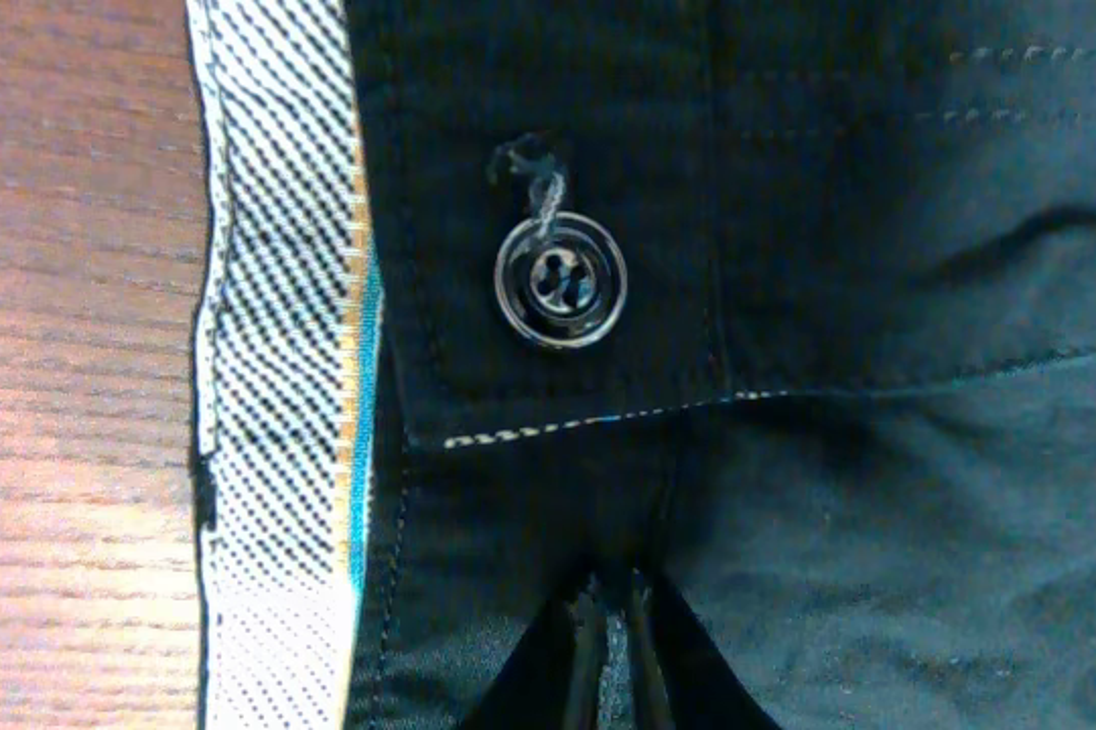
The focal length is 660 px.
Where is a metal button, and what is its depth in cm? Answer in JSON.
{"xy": [559, 270], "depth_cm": 8.7}
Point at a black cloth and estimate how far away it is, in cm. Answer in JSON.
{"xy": [920, 191], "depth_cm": 9.6}
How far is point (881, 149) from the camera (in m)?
0.094
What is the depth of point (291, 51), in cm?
7.6
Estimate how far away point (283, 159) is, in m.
0.079
